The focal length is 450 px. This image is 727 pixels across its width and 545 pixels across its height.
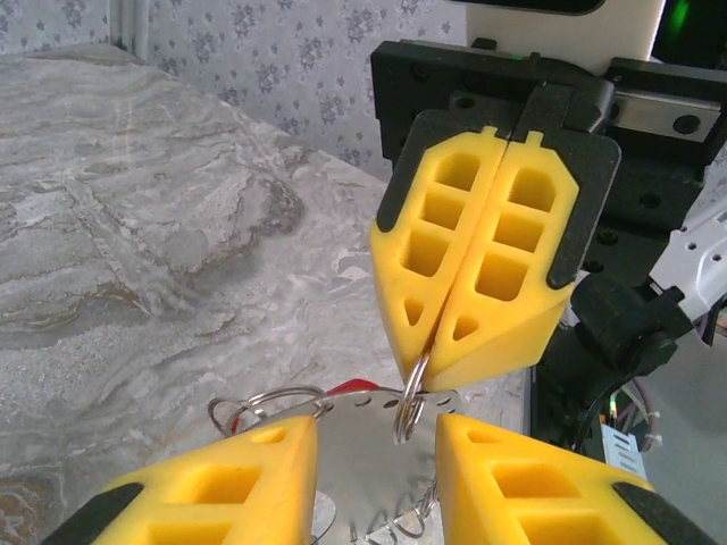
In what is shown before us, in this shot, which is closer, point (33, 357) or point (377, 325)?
point (33, 357)

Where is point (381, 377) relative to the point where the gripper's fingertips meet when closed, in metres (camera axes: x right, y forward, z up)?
(0.009, 0.293, -0.055)

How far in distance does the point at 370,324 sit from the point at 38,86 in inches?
19.03

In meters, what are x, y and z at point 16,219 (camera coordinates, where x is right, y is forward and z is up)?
(-0.294, 0.367, 0.045)

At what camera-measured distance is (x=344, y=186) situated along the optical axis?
1.984 feet

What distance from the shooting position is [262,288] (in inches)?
16.21

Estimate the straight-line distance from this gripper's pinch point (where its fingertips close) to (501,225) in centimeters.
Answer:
5.9

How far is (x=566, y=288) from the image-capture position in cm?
9.9

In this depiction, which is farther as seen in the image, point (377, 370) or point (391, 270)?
point (377, 370)

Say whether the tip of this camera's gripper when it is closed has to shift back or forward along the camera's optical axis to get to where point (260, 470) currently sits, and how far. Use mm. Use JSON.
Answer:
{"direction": "back", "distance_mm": 24}

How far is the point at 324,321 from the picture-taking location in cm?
40.9

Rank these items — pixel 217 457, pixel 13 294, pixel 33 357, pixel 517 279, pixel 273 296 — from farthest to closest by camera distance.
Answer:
pixel 273 296, pixel 13 294, pixel 33 357, pixel 517 279, pixel 217 457

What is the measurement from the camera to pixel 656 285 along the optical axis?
36.5 cm

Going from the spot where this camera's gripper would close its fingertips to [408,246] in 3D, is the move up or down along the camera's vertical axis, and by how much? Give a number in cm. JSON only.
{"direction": "up", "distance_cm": 4.2}

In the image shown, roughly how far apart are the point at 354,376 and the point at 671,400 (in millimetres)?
392

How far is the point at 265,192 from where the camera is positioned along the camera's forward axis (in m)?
0.528

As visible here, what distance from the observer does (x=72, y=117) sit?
499 mm

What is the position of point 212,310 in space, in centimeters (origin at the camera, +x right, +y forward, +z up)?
(-13.0, 37.2, -3.1)

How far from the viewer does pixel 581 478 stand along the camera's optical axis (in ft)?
0.212

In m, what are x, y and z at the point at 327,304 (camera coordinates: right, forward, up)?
(-0.039, 0.427, -0.030)

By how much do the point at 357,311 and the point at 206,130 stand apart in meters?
0.340

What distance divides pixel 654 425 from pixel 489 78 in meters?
0.474

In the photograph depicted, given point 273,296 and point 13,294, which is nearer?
point 13,294

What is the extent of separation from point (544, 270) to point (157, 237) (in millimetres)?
390

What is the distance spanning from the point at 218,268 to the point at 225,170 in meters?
0.172

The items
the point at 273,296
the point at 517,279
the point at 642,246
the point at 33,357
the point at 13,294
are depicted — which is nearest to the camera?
the point at 517,279

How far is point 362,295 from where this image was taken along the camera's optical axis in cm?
45.5
